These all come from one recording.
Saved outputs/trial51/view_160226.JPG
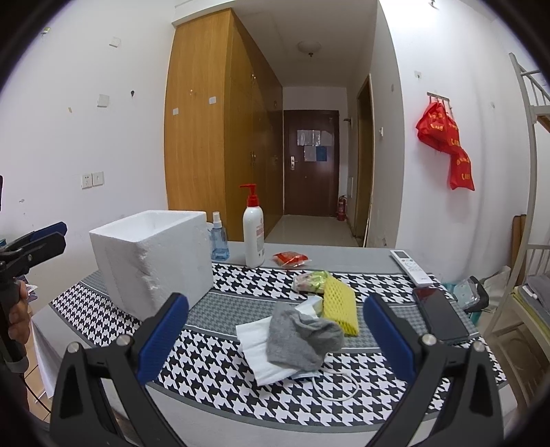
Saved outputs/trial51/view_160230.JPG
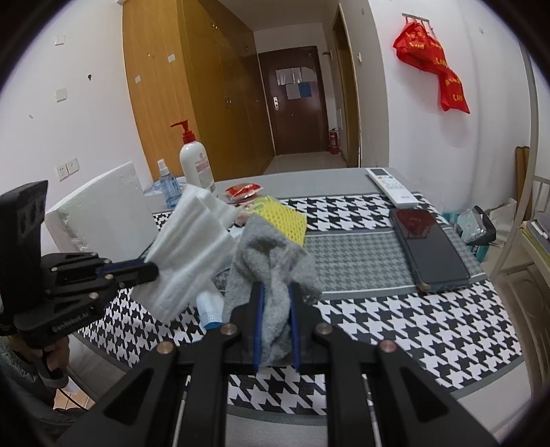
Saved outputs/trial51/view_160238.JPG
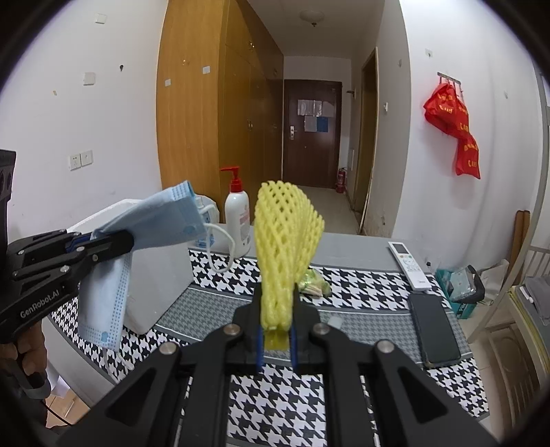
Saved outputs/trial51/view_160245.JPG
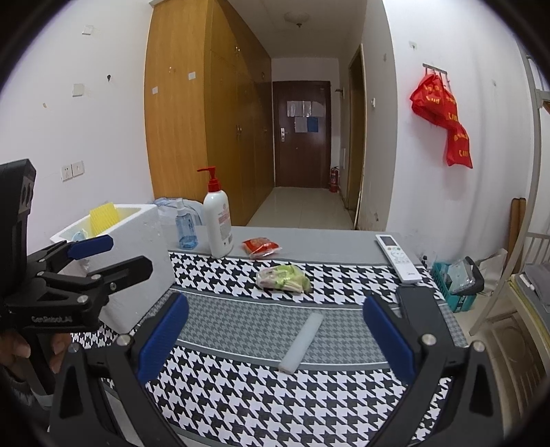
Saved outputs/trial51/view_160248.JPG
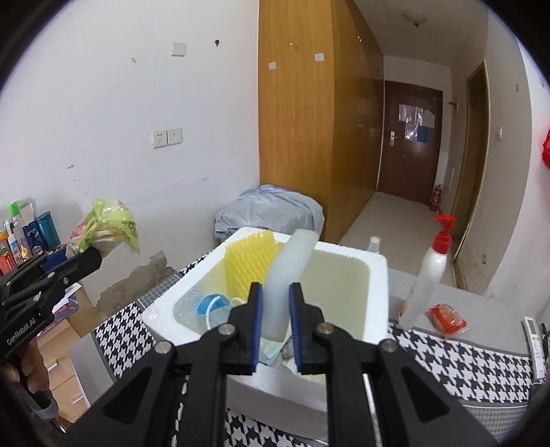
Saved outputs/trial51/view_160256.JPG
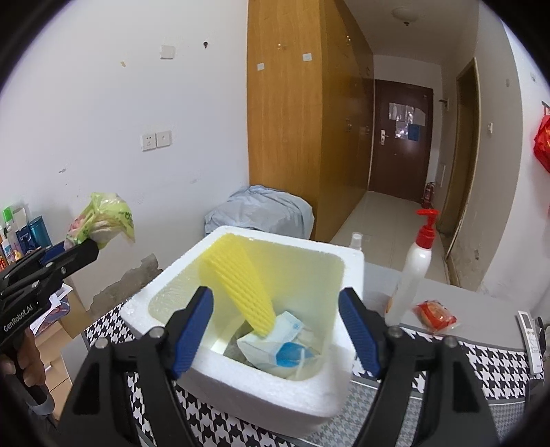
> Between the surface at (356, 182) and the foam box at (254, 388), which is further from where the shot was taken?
surface at (356, 182)
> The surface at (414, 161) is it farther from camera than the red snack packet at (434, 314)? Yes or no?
yes
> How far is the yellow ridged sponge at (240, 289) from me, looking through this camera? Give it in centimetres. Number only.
21.3
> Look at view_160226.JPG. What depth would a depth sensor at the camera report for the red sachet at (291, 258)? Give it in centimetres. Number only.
50.2
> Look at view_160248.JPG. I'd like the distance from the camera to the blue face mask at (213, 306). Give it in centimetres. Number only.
17.3
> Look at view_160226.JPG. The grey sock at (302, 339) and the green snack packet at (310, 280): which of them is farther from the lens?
green snack packet
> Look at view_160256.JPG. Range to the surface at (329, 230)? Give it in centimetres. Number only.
188.7
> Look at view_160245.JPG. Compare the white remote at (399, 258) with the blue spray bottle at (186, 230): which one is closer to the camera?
white remote
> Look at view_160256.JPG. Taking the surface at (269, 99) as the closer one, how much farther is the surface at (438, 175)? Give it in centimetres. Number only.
117.3
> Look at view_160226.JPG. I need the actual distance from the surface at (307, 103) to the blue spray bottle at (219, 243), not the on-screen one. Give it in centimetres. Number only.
384.5
